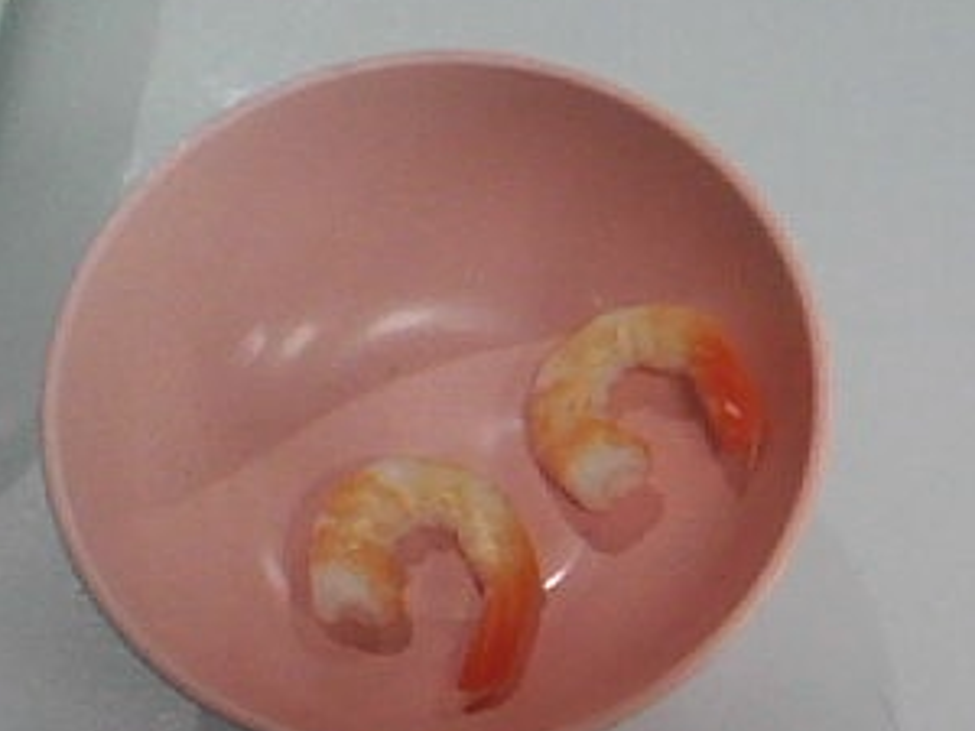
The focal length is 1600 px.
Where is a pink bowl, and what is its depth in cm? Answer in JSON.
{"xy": [339, 281], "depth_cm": 32.2}
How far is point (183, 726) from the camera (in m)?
0.315
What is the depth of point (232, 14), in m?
0.378
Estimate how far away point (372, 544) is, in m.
0.311
